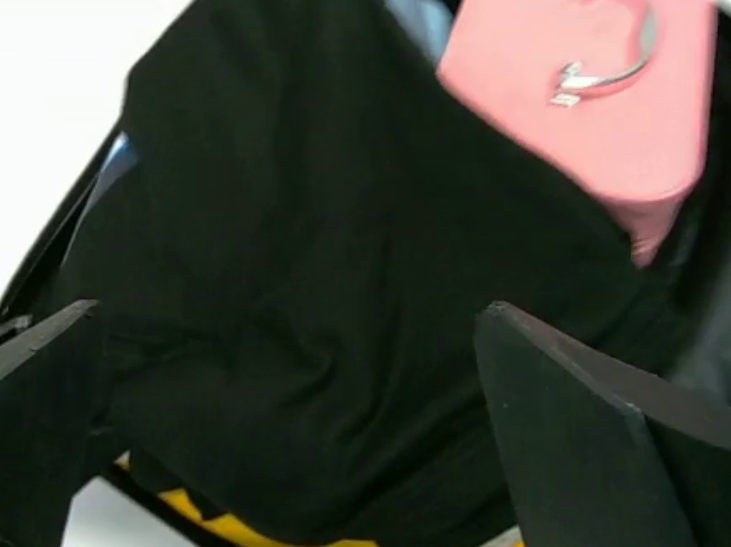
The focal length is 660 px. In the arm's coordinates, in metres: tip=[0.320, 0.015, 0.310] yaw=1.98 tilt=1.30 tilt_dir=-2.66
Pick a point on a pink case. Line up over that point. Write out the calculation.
Pink case: at (591, 61)
Going straight down, the gripper lands at: (373, 404)
Gap right in the image ≈ 0.113 m
Gap up in the image ≈ 0.161 m
Image right, in the arm's axes = (cos(yaw), sin(yaw)) = (cos(1.98), sin(1.98)) = (-0.398, 0.917)
Image up, in the arm's axes = (-sin(yaw), cos(yaw)) = (-0.917, -0.398)
Move = gap right * image right + gap up * image up = 0.113 * (-0.398, 0.917) + 0.161 * (-0.917, -0.398) = (-0.193, 0.040) m
New position = tip + move = (0.320, 0.015) + (-0.193, 0.040) = (0.127, 0.055) m
Distance to move = sqrt((-0.193)^2 + 0.040^2) = 0.197 m
Lined up before moving (within 0.02 m)? 0.197 >= 0.02, so no
